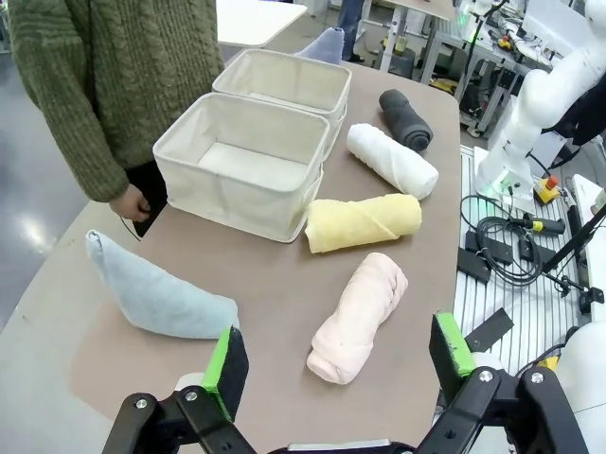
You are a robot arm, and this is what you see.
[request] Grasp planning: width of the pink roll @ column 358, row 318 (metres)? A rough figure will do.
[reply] about 0.07 metres
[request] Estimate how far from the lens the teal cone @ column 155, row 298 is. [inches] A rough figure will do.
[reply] about 17 inches
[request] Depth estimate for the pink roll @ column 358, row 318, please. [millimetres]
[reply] about 478 millimetres
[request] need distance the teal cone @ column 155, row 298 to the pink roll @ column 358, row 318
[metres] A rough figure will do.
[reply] about 0.29 metres
